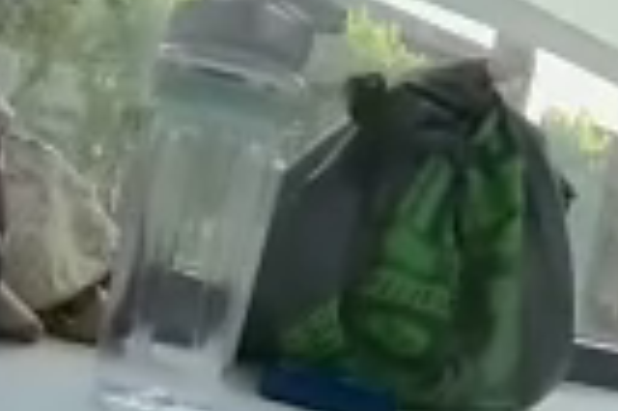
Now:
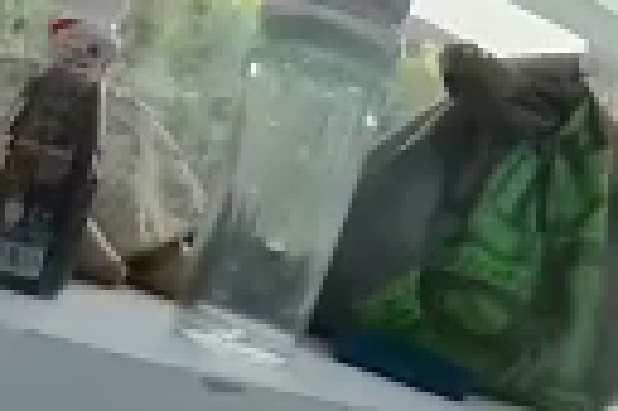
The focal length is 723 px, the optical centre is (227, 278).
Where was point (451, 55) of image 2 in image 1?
[354, 87]
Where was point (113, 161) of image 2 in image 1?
[20, 218]
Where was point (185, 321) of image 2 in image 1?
[106, 380]
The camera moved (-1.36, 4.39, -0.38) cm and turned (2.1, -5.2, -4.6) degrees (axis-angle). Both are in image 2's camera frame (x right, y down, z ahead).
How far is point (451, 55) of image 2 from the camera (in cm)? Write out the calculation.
Match in image 1: (354, 87)
Lens distortion: too large to triangulate
Depth by eye ~ 42.2 cm
